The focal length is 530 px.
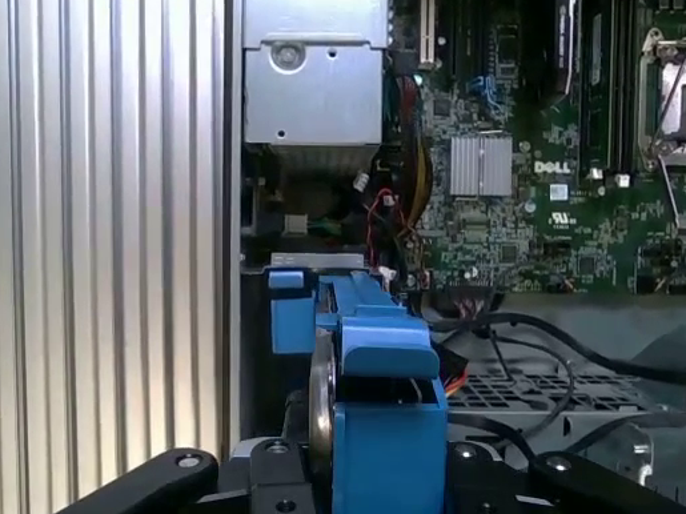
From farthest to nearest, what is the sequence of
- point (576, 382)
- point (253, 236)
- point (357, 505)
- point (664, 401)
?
point (576, 382)
point (664, 401)
point (253, 236)
point (357, 505)

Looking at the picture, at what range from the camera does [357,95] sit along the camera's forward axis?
240 mm

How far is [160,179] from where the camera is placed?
400 mm

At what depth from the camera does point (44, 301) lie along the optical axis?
402mm

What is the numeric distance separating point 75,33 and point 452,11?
0.933ft

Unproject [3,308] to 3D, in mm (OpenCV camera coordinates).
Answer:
(-266, 40, 397)

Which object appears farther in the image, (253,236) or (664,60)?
(664,60)

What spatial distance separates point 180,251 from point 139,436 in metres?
0.150

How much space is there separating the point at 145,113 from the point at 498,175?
269mm

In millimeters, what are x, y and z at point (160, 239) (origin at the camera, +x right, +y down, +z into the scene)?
(-141, -14, 401)

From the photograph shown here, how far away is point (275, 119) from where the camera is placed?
9.38 inches

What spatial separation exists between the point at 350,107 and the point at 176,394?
277 mm

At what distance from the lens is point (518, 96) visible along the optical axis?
0.387 metres

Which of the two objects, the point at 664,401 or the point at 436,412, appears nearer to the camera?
the point at 436,412

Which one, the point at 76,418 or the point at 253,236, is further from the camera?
the point at 76,418

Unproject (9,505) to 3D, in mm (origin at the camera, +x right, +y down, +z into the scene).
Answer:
(-263, 197, 400)

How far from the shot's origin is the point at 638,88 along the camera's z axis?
1.276 ft

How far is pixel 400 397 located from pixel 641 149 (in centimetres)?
36.5

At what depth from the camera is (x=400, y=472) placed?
103mm

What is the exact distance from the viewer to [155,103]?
39.8 cm

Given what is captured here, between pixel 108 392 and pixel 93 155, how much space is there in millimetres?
186

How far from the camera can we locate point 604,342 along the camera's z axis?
16.24 inches

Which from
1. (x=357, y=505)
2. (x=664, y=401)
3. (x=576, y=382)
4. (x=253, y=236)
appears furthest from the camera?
(x=576, y=382)
